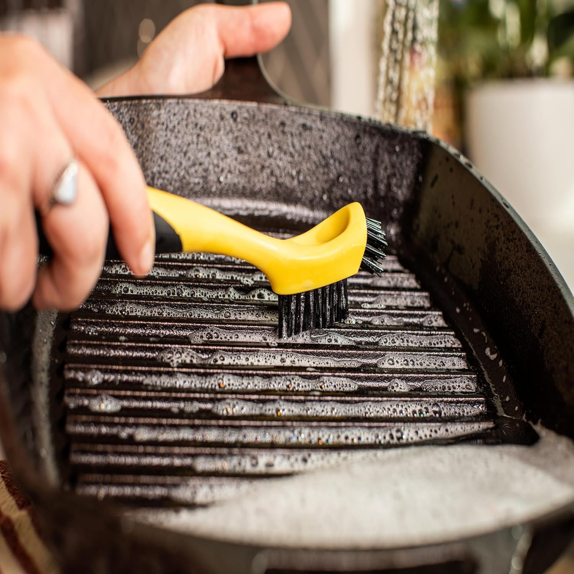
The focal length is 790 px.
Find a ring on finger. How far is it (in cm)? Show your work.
Pixel: (64, 187)
Edge pixels: (44, 214), (77, 160)
Apparent size = sqrt((77 - 44)^2 + (214 - 160)^2) = 63 px
True size: about 1.9 cm
Depth = focal length * true size / apparent size = 790 * 1.9 / 63 = 23.8 cm
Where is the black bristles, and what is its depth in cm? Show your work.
Pixel: (330, 294)
Edge pixels: (280, 338), (385, 240)
Apparent size = sqrt((385 - 280)^2 + (338 - 240)^2) = 144 px
True size: about 6.2 cm
Depth = focal length * true size / apparent size = 790 * 6.2 / 144 = 34.0 cm
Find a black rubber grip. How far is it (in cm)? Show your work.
Pixel: (111, 250)
Edge pixels: (39, 241), (180, 238)
Apparent size = sqrt((180 - 39)^2 + (241 - 238)^2) = 141 px
True size: about 5.2 cm
Depth = focal length * true size / apparent size = 790 * 5.2 / 141 = 29.1 cm
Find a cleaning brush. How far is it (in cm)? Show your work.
Pixel: (281, 259)
Edge pixels: (36, 216), (381, 271)
Apparent size = sqrt((381 - 36)^2 + (271 - 216)^2) = 349 px
True size: about 14.6 cm
Depth = focal length * true size / apparent size = 790 * 14.6 / 349 = 33.0 cm
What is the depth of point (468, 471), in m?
0.269
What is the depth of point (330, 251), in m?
0.331
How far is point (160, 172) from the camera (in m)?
0.418
